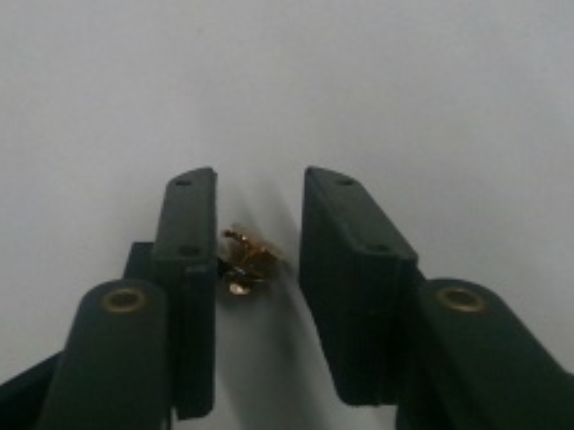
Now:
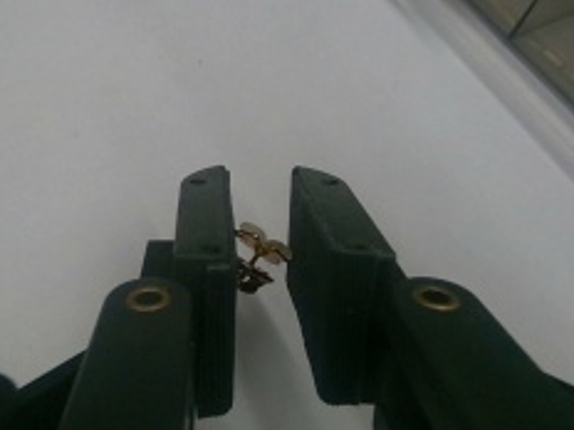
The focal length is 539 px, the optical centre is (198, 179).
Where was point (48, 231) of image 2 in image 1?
[169, 131]
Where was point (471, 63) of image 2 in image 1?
out of view
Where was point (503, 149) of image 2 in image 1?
out of view
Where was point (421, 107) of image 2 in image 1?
out of view
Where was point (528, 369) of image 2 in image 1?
on the gripper
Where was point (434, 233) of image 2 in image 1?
out of view
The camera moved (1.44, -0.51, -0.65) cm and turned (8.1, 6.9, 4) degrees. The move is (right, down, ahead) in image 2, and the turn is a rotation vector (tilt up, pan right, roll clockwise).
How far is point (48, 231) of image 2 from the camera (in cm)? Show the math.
In image 1: (169, 131)
Lens distortion: small
With the camera's turn undone = (169, 131) rotated by (-8.1, -6.9, -4) degrees = (103, 212)
Shift in x = 103 - 48 = 55 px
Pixels from centre = 103 - 198 = -95 px
Depth = (focal length × move right - pixels from centre × move ahead) / shift = (539 × 1.44 - (-95) × (-0.65)) / 55 = (776.16 - 61.75) / 55 = 714.41 / 55 = 13.0 cm
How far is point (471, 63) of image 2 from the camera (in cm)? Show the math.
In image 1: out of view, so can't triangulate
Depth ≈ 15.7 cm
